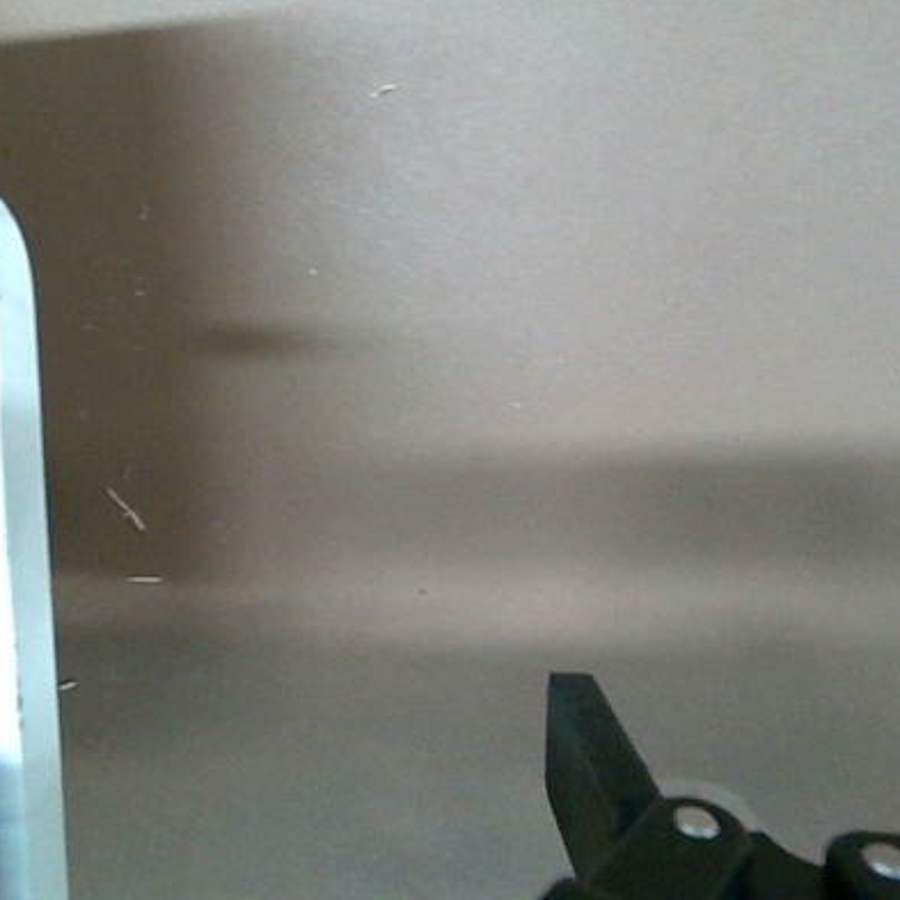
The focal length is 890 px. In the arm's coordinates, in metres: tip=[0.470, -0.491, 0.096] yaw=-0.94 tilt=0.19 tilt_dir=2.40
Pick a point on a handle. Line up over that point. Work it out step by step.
Handle: at (1, 488)
Spot straight below the gripper: (375, 523)
Gap right in the picture ≈ -0.027 m
Gap up in the picture ≈ 0.051 m
Picture right, in the arm's axes = (cos(yaw), sin(yaw)) = (cos(-0.94), sin(-0.94)) = (0.590, -0.808)
Picture up, in the arm's axes = (-sin(yaw), cos(yaw)) = (0.808, 0.590)
Move = gap right · picture right + gap up · picture up = -0.027 · (0.590, -0.808) + 0.051 · (0.808, 0.590) = (0.025, 0.052) m
Goal = tip + move = (0.470, -0.491) + (0.025, 0.052) = (0.495, -0.439) m
Distance to move = √(0.025² + 0.052²) = 0.058 m
Lined up before moving (within 0.02 m)? 0.058 ≥ 0.02, so no
